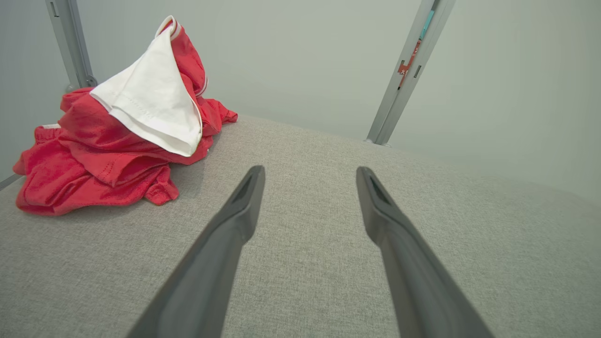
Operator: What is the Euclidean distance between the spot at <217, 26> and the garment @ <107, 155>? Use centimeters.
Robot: approximately 56.8 centimeters
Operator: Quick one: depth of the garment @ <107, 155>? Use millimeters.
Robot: approximately 212 millimeters
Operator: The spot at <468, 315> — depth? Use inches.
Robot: approximately 2.0 inches
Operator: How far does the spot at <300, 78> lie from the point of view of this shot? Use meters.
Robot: approximately 0.690 meters
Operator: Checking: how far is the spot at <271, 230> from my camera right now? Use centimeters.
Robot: approximately 23.7 centimeters
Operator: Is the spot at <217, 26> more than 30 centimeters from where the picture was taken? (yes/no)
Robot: yes
